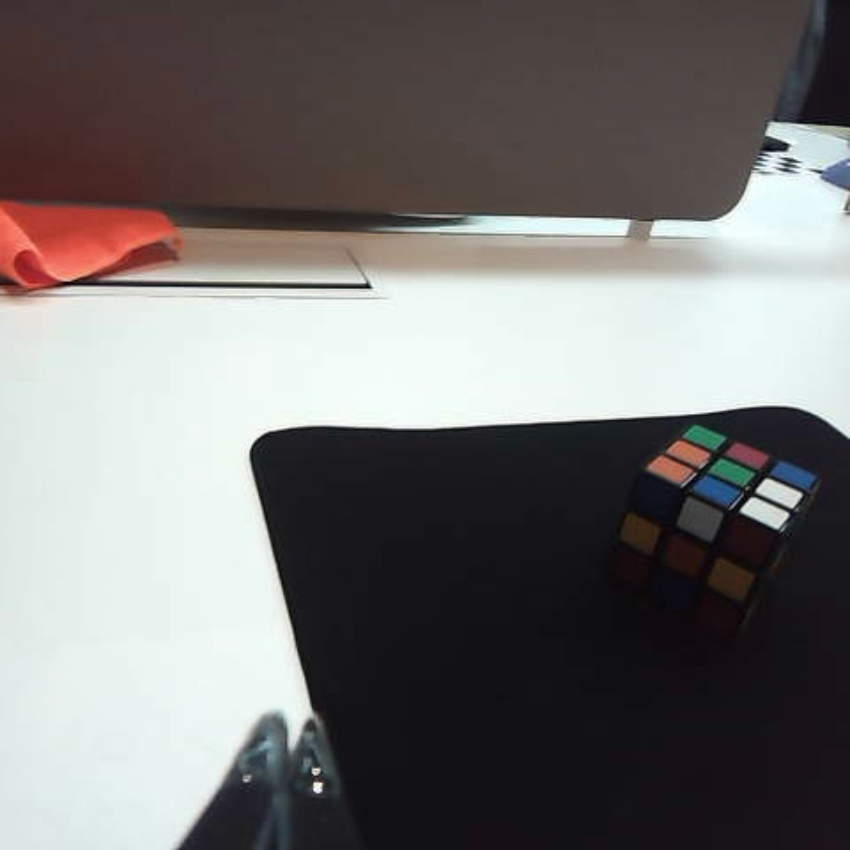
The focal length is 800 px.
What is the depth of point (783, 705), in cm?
30.3
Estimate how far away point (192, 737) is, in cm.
26.8
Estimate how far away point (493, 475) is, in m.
0.416
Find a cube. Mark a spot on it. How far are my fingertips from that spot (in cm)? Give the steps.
Where the fingertips would meet: pixel (290, 749), depth ≈ 9.5 cm
Cube: pixel (718, 505), depth ≈ 31.2 cm
Forward = object depth - fingertip depth = 31.2 - 9.5 = 21.7 cm
Right of the fingertips ≈ 14.4 cm
Down from the fingertips ≈ -0.8 cm
Distance = sqrt(forward^2 + right^2 + down^2) = sqrt(21.7^2 + 14.4^2 + (-0.8)^2) = 26.1 cm
